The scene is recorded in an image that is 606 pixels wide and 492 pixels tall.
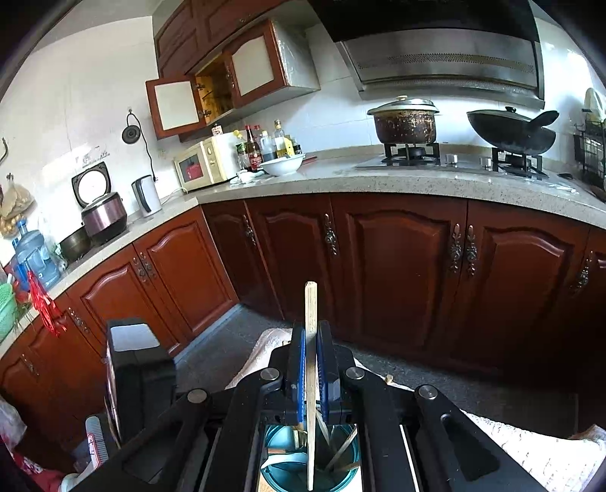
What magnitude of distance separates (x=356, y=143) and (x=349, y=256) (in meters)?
0.672

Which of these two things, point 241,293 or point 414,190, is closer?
point 414,190

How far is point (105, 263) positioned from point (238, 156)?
0.896 m

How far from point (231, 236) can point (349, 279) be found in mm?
626

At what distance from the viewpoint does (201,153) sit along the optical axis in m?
1.157

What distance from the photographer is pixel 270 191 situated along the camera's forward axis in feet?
2.575

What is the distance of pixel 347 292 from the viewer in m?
0.862

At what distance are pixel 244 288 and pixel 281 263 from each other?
44.2 cm

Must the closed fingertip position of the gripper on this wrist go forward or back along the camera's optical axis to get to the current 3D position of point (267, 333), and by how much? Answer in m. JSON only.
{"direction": "forward", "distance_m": 0.383}

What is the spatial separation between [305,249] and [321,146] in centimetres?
67.9

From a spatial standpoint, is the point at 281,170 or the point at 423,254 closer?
the point at 423,254

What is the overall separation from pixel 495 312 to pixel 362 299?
48.5 centimetres

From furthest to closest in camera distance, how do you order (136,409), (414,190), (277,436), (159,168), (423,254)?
1. (159,168)
2. (423,254)
3. (414,190)
4. (277,436)
5. (136,409)

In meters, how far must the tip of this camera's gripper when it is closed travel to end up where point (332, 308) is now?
0.847

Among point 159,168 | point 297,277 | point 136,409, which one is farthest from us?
point 159,168

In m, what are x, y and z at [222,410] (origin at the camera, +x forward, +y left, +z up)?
(0.065, 0.028, -0.048)

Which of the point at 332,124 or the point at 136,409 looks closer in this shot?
the point at 136,409

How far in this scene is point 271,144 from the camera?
1.065 meters

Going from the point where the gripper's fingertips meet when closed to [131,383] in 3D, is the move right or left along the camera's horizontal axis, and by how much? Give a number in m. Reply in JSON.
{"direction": "left", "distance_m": 0.076}

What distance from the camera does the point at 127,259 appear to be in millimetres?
856

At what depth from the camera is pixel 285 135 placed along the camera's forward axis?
1.026m

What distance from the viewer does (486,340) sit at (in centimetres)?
58.3

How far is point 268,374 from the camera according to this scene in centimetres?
7.7

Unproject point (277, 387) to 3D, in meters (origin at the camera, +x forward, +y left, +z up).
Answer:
(0.075, 0.010, -0.042)

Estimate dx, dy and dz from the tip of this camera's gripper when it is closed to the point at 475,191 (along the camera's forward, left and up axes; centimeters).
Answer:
(27.9, -38.7, 21.5)

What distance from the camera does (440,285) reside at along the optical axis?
0.614 metres

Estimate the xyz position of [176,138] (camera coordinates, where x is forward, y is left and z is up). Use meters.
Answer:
(1.347, 0.962, 0.979)
